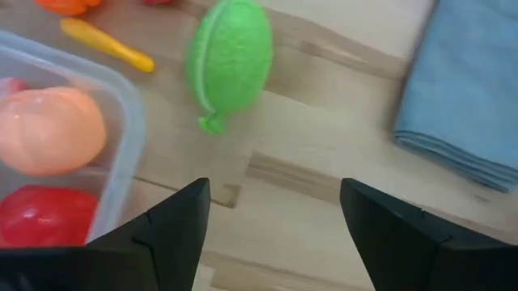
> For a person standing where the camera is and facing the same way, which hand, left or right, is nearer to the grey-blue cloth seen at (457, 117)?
Right
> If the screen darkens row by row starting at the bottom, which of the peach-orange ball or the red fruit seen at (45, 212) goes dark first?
The red fruit
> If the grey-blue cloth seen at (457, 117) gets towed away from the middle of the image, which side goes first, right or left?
Right
